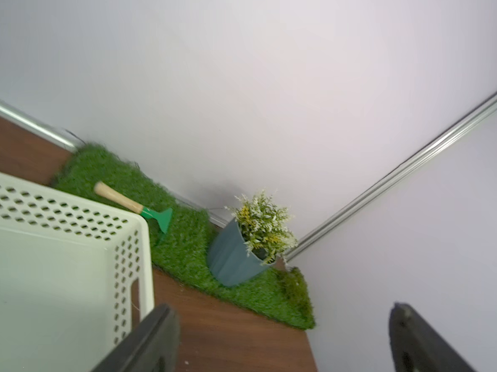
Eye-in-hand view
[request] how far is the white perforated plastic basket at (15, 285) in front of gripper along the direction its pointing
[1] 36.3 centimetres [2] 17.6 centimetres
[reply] [2]
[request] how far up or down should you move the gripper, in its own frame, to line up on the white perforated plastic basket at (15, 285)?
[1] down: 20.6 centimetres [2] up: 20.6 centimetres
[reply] [1]
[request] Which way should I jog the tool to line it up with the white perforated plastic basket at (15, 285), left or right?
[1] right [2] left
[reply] [2]
